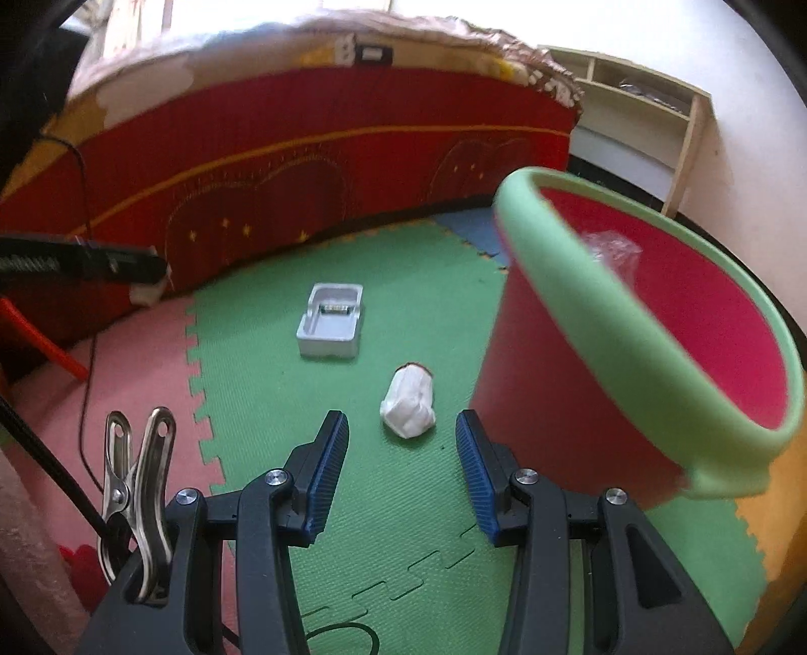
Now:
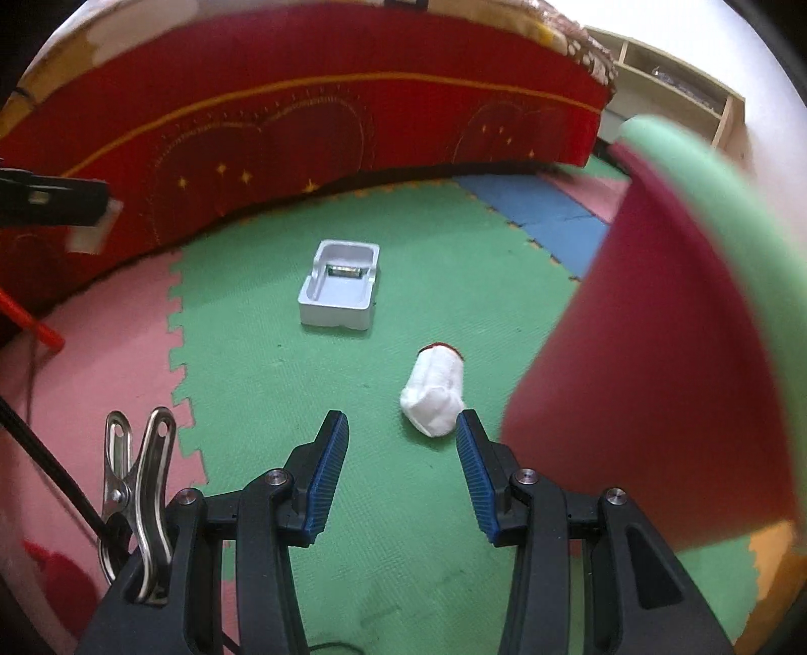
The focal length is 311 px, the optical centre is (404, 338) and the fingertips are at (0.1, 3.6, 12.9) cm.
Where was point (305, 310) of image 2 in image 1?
[303, 343]
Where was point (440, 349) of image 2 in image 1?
[411, 367]
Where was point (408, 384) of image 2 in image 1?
[387, 397]
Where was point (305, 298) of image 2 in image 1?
[302, 333]
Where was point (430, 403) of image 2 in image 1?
[402, 410]
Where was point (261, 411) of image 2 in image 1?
[268, 425]
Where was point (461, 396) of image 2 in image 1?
[431, 404]
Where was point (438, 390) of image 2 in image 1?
[409, 400]
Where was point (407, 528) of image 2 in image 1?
[391, 515]
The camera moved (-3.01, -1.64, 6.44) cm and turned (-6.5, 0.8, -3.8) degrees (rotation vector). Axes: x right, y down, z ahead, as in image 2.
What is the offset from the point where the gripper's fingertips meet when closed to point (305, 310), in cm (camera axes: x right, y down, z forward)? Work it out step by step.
Match in image 1: (303, 343)
Lens distortion: small
Without the rotation = (303, 343) rotated by (6.5, -0.8, 3.8) degrees = (299, 301)
Shift in y = 301 − 310 = -9 px, too small to triangulate
Estimated depth ≈ 31.2 cm
Right of the camera ≈ -10.2 cm
Down from the camera ≈ -2.9 cm
From the fingertips = (right, down, depth) − fingertips = (-10.2, -2.9, 31.2) − (0.1, 3.6, 12.9) = (-10.3, -6.5, 18.3) cm
Between the fingers? no
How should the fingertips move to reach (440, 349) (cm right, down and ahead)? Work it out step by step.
Match in image 1: (411, 367)
Lens distortion: small
Without the rotation = (411, 367) rotated by (6.5, -0.8, 3.8) degrees = (406, 332)
Shift in x = 406 − 440 = -34 px
Pixels from centre = 406 − 404 = 2 px
Depth = (focal length × move right − pixels from centre × move ahead) ÷ shift = (311 × (-3.01) − 2 × 6.44) ÷ (-34) = (-936.11 − 12.88) ÷ (-34) = -948.99 ÷ (-34) = 27.9 cm
Right of the camera = (x − centre x) × depth ÷ focal length = (440 − 404) × 27.9 ÷ 311 = 3.2 cm
Down from the camera = (y − centre y) × depth ÷ focal length = (349 − 338) × 27.9 ÷ 311 = 1.0 cm
From the fingertips = (right, down, depth) − fingertips = (3.2, 1.0, 27.9) − (0.1, 3.6, 12.9) = (3.1, -2.6, 15.0) cm
Between the fingers? no
